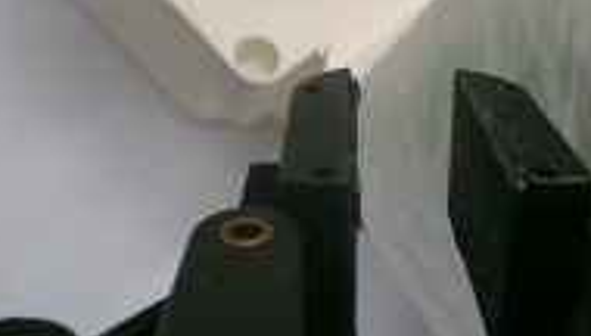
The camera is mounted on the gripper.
Measured from the camera, the spot at pixel (573, 266) is 8 cm away.
The distance between the lens and the spot at pixel (29, 300) is 26 cm.
A string stretched from the spot at pixel (545, 163) to the spot at pixel (216, 315) would measure 4 cm.
The z-distance from the camera to the spot at pixel (216, 315) is 6 cm.
